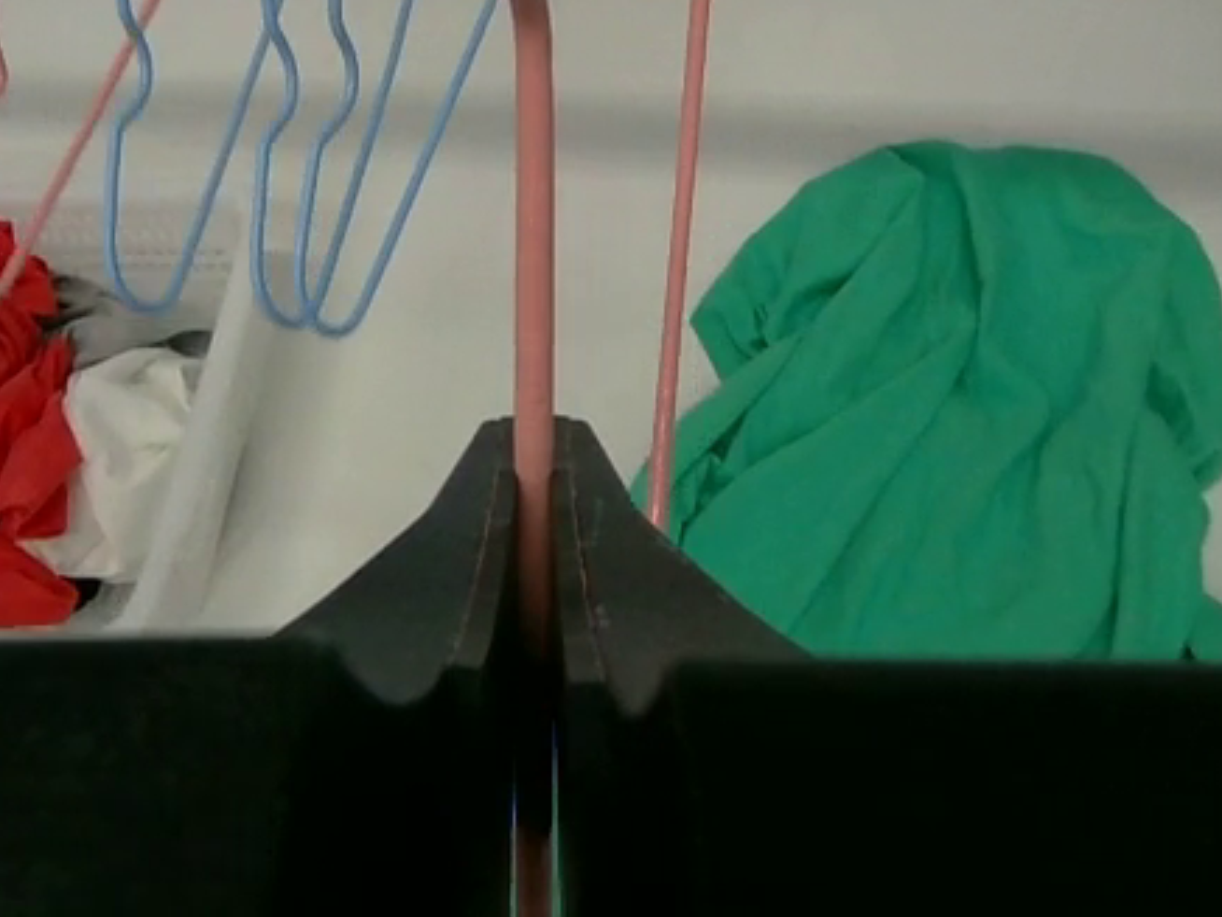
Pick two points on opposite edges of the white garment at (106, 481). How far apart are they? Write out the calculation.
Actual span ≈ 12.7 cm
Endpoints: (82, 577), (140, 349)
Span in the image = sqrt((140 - 82)^2 + (577 - 349)^2) = 235 px
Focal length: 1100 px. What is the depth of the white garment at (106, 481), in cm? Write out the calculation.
Distance = focal length * actual span / span in the image = 1100 * 12.7 / 235 = 59.4 cm
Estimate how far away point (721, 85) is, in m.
0.697
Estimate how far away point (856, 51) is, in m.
0.687
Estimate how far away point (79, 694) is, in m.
0.033
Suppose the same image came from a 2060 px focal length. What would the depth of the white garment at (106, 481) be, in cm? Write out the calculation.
Distance = focal length * actual span / span in the image = 2060 * 12.7 / 235 = 111.3 cm
